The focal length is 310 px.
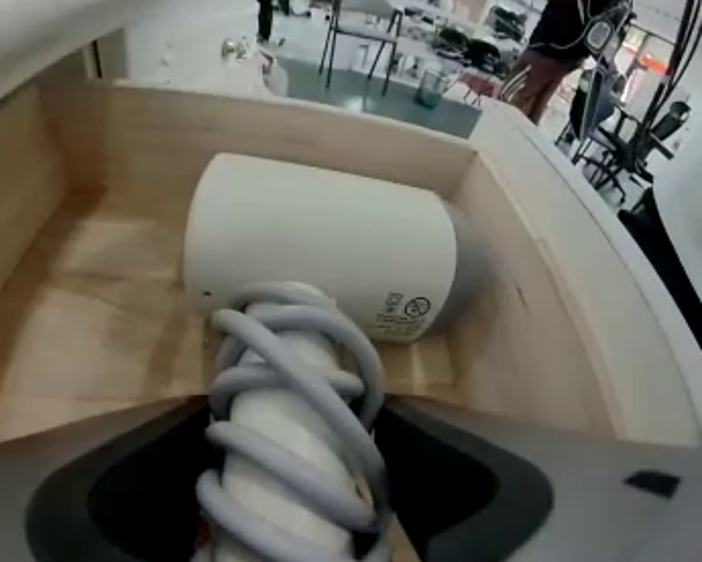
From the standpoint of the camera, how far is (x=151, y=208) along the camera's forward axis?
6.40 inches

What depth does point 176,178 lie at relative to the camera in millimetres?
154

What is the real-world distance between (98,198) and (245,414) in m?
0.179

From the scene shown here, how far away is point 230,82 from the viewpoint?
0.942ft

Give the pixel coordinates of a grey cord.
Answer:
[289,408]

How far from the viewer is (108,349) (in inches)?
4.59

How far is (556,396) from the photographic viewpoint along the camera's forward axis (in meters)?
0.109

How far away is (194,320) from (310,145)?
0.109m

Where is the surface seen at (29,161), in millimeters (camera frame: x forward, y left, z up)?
(109, 181, 65)

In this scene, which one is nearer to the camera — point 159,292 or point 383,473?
point 383,473

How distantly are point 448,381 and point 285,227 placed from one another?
0.396 feet

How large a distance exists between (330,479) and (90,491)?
0.168ft

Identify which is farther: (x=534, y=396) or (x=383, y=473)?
(x=534, y=396)

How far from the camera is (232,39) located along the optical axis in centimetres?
27.3

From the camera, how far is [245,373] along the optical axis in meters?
0.079

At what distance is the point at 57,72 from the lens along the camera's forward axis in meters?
0.100

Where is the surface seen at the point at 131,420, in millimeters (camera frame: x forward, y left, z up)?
(61, 52, -36)

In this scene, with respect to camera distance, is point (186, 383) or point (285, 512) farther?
point (186, 383)

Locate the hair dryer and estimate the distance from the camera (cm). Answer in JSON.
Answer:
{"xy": [316, 259], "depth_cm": 10.1}
